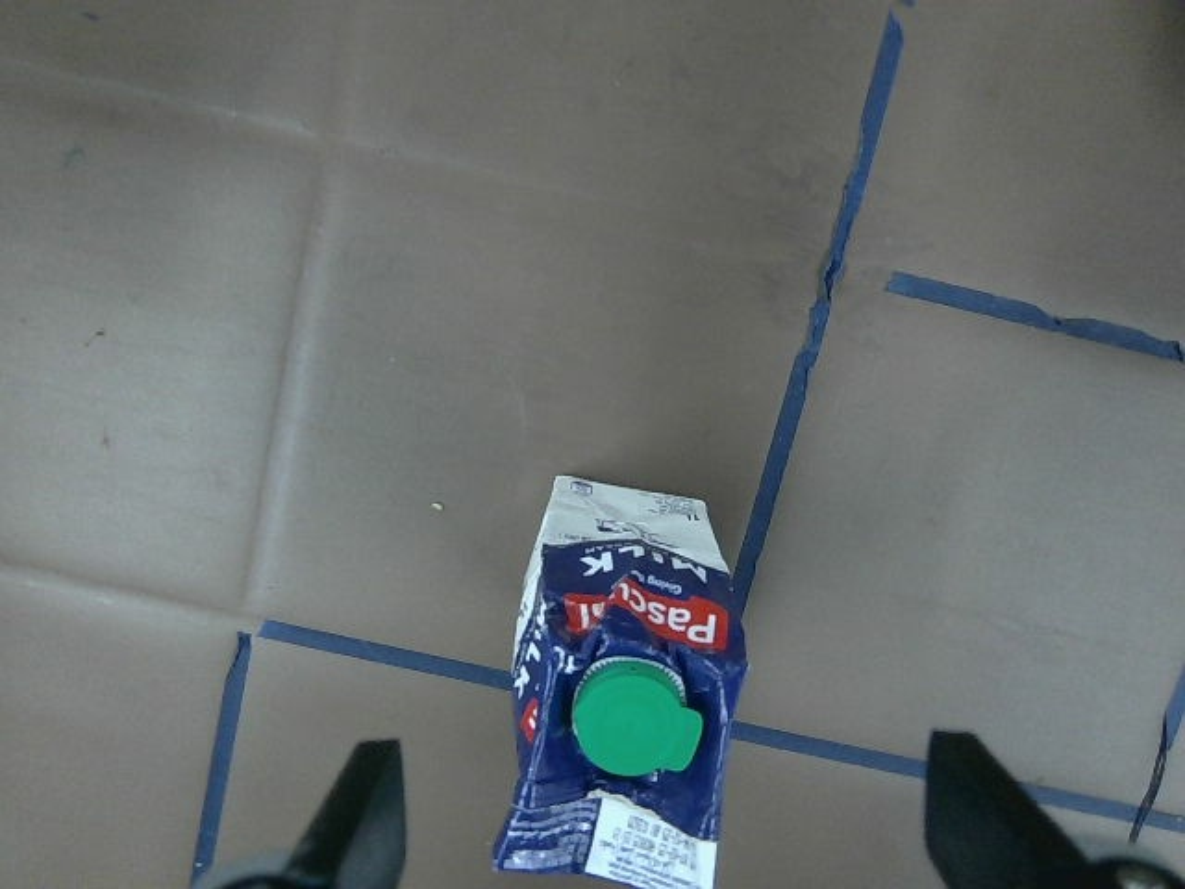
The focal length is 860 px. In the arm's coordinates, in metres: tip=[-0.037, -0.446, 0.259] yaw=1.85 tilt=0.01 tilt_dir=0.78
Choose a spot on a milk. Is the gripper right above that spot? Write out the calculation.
Milk: at (621, 725)
Spot straight below the gripper: (634, 595)
Error right in the picture ≈ -0.006 m
Error up in the picture ≈ -0.027 m
Picture right, in the arm's axes = (cos(yaw), sin(yaw)) = (cos(1.85), sin(1.85)) = (-0.276, 0.961)
Picture up, in the arm's axes = (-sin(yaw), cos(yaw)) = (-0.961, -0.276)
Move = error right * picture right + error up * picture up = -0.006 * (-0.276, 0.961) + (-0.027) * (-0.961, -0.276) = (0.028, 0.002) m
Goal = tip + move = (-0.037, -0.446) + (0.028, 0.002) = (-0.009, -0.444) m
Distance to move = sqrt(0.028^2 + 0.002^2) = 0.028 m
Lined up (within 0.02 m)? 0.028 >= 0.02, so no
